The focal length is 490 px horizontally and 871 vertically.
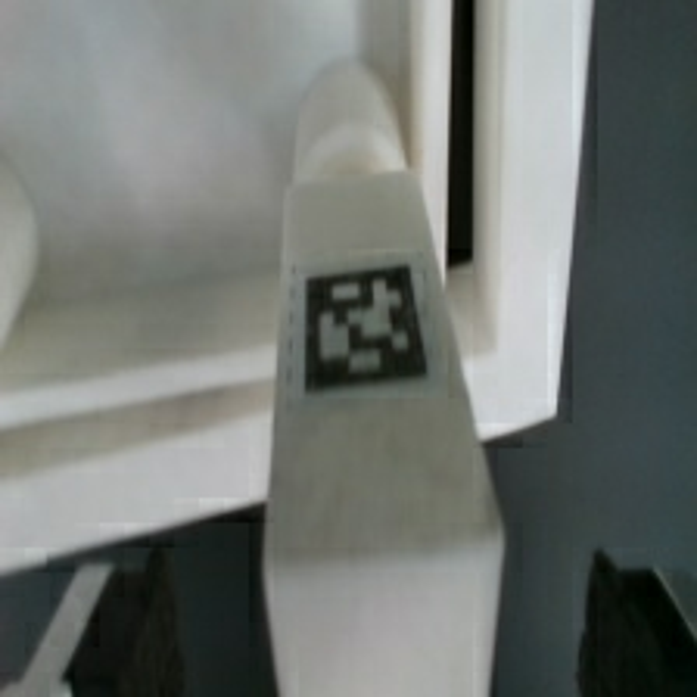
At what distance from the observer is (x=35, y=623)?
0.22 metres

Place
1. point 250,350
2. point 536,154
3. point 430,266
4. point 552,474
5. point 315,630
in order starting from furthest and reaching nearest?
1. point 552,474
2. point 250,350
3. point 536,154
4. point 430,266
5. point 315,630

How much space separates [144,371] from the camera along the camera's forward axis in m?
0.15

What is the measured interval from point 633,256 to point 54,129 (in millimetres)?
191

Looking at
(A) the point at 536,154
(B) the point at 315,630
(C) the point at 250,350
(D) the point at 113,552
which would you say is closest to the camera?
(B) the point at 315,630

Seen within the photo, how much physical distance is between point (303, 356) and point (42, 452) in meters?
0.12

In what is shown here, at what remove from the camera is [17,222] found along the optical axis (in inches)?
5.67

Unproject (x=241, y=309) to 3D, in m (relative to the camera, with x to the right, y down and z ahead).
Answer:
(-0.036, -0.006, 0.158)

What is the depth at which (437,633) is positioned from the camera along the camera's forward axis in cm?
7.1

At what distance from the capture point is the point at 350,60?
0.14 meters

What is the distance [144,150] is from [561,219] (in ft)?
0.40

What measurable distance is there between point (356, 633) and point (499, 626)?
7.55 inches

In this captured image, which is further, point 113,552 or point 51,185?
point 113,552

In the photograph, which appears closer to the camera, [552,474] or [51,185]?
[51,185]

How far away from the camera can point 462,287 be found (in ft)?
0.51

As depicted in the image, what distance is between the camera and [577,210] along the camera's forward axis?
0.17 m

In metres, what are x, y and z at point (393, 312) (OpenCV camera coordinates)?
(0.007, -0.003, 0.088)

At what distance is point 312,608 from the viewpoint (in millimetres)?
67

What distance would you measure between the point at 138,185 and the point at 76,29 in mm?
29

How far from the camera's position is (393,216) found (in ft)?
0.34

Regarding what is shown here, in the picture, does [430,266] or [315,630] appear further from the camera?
[430,266]

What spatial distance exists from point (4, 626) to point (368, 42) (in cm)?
21.1

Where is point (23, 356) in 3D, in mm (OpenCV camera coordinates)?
(-103, 2, 154)
